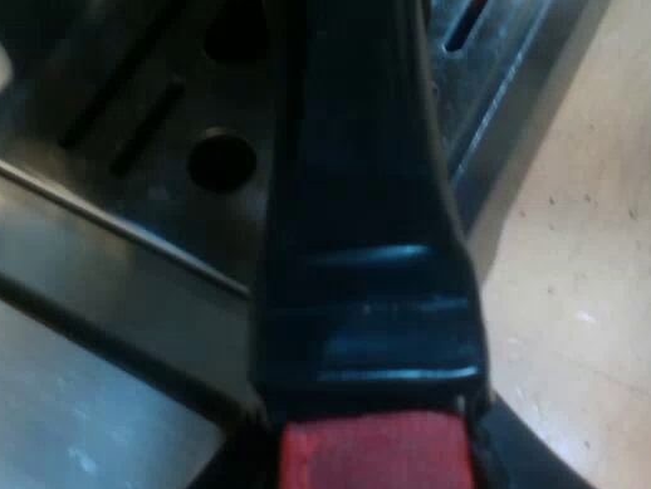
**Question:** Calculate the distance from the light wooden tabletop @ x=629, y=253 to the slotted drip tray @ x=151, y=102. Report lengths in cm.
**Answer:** 16.2 cm

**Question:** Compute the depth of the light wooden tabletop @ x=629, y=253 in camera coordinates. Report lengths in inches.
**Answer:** 10.1 in

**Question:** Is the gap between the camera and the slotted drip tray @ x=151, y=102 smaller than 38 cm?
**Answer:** yep

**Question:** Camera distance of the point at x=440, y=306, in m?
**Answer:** 0.083 m

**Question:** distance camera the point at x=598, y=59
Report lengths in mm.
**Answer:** 290 mm

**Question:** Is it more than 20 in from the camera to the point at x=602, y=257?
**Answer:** nope

